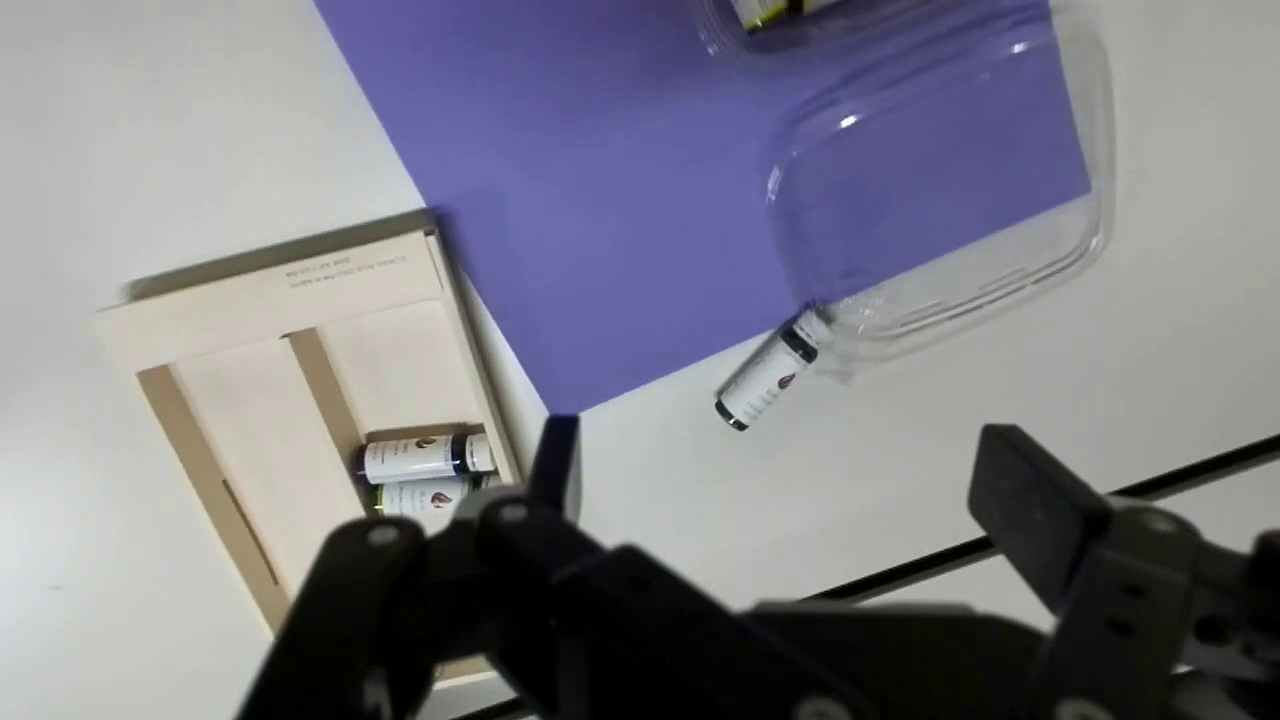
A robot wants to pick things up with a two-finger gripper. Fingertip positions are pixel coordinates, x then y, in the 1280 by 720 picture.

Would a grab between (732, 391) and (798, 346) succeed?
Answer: No

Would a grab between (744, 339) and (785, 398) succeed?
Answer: Yes

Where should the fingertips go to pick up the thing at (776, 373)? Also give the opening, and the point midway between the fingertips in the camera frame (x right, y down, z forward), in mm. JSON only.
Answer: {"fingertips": [[742, 341], [795, 387]], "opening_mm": 44, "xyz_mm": [73, 1, 426]}

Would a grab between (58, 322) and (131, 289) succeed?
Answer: No

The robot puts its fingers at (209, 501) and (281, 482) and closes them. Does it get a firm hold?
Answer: No

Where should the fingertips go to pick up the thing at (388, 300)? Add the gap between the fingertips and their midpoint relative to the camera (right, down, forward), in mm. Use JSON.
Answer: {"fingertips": [[249, 432], [375, 405]], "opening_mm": 76, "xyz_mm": [-193, 32, 427]}

